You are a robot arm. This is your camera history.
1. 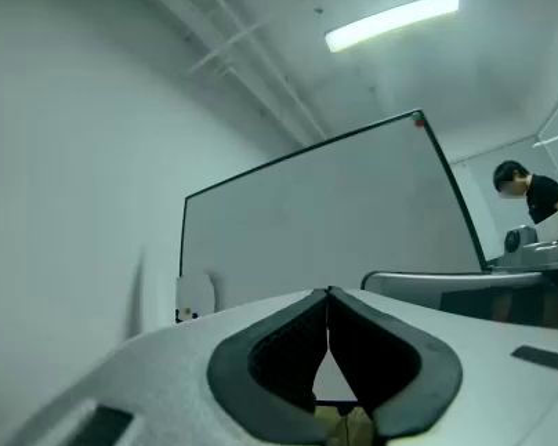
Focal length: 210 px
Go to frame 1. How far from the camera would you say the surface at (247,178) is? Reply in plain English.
About 95 centimetres.

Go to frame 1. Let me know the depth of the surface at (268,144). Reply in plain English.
Depth: 293 centimetres.

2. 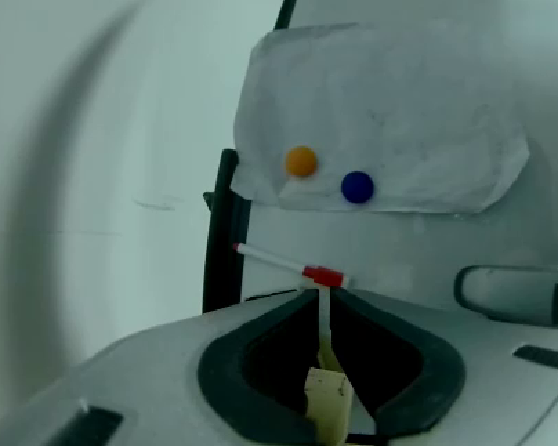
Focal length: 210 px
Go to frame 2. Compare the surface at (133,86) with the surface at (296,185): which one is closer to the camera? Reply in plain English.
the surface at (296,185)

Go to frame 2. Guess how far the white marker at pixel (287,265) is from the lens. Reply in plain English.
It's about 20 centimetres away.

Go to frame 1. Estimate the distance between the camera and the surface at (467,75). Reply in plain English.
It's about 183 centimetres away.

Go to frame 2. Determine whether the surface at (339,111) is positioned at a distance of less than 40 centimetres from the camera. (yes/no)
Yes

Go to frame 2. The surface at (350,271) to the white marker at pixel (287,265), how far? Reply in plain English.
Just about 6 centimetres.

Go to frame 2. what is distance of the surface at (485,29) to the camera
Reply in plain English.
Approximately 12 centimetres.

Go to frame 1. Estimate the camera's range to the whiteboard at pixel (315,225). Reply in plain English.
About 72 centimetres.

